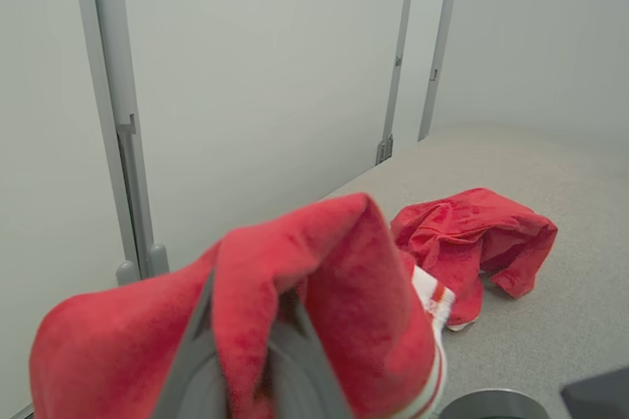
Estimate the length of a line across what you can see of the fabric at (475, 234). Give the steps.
True size ≈ 12.5 cm
Endpoints: (454, 195), (506, 292)
Apparent size = sqrt((506 - 454)^2 + (292 - 195)^2) = 110 px
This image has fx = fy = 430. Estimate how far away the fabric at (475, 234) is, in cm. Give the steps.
Distance from the camera = focal length * true size / apparent size = 430 * 12.5 / 110 = 48.9 cm
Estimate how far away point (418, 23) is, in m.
1.32
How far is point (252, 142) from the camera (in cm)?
99.3
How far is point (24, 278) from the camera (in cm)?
64.8
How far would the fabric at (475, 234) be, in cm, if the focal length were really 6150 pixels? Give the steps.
Distance from the camera = focal length * true size / apparent size = 6150 * 12.5 / 110 = 698.9 cm
